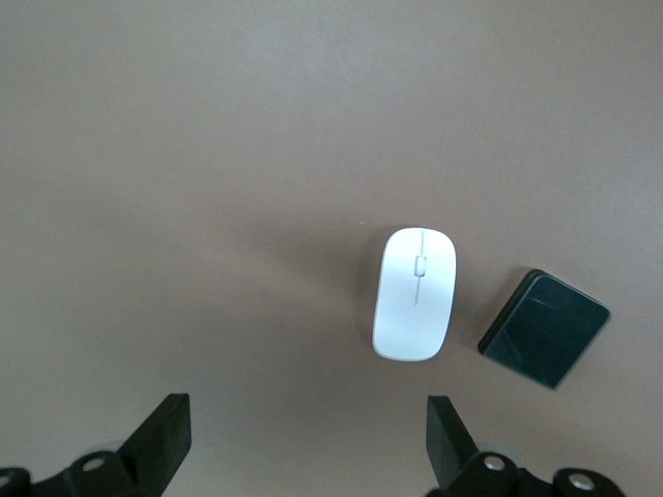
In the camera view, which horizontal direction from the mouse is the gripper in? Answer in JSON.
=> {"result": "left"}
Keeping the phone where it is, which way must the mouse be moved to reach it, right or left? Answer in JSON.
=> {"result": "right"}
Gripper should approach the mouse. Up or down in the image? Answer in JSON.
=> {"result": "up"}
